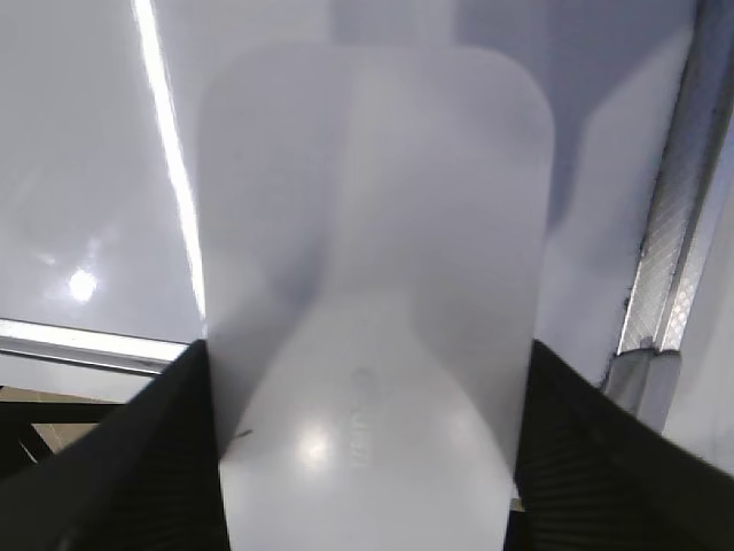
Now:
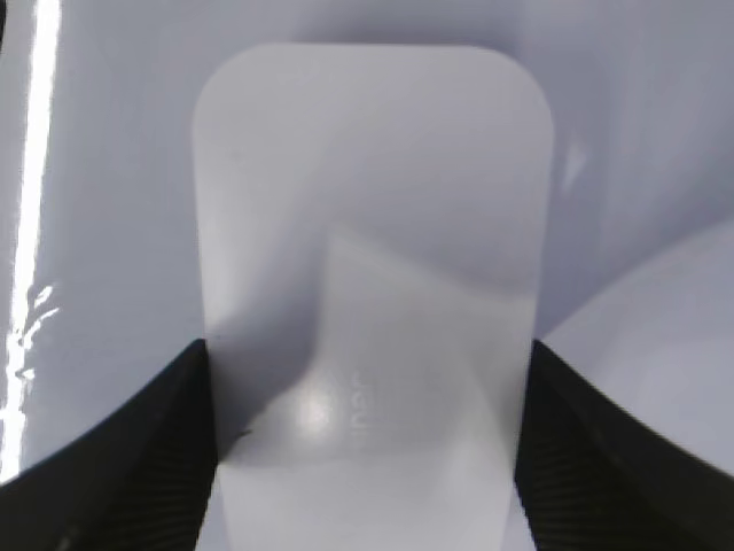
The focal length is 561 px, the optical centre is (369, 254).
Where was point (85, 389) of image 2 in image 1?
out of view
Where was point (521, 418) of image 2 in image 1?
on the gripper
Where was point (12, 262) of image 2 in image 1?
out of view
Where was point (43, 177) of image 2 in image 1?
out of view
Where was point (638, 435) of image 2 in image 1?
on the gripper
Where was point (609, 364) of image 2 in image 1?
out of view
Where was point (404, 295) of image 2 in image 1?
out of view
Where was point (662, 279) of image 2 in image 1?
out of view
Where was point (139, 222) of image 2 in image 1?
out of view
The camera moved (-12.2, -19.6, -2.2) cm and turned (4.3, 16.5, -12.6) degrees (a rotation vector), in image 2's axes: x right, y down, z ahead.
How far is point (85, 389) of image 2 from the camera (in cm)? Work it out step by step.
Same point in image 1: out of view, so can't triangulate
Estimated depth ≈ 15.2 cm
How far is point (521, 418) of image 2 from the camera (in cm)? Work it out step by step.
Same point in image 1: it moves with the camera, so can't triangulate
Estimated depth ≈ 10.6 cm
